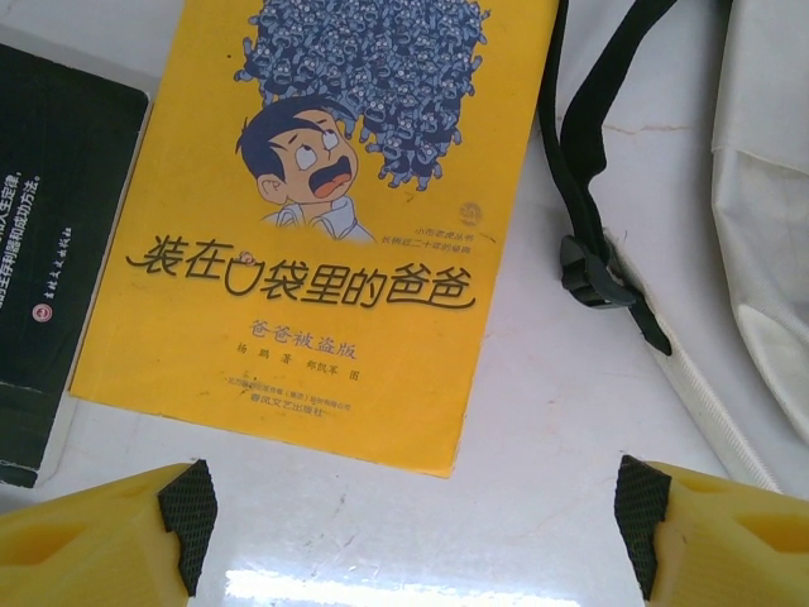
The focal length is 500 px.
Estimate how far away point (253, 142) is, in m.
0.187
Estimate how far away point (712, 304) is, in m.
0.238
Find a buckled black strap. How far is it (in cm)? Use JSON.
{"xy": [594, 271], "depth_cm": 19.1}
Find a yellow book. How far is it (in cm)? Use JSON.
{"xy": [330, 253], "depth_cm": 19.1}
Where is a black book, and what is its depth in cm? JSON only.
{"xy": [51, 253], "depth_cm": 17.4}
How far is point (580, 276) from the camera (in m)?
0.203
